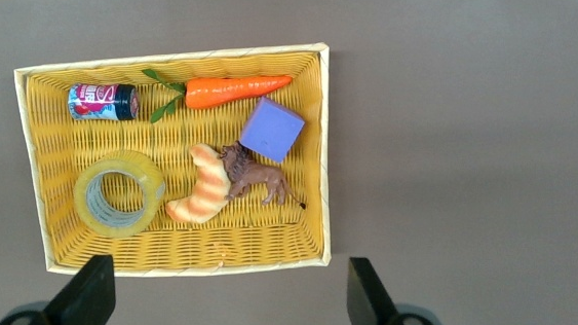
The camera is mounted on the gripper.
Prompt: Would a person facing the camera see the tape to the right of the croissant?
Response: yes

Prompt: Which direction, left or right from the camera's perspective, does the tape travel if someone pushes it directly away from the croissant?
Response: left

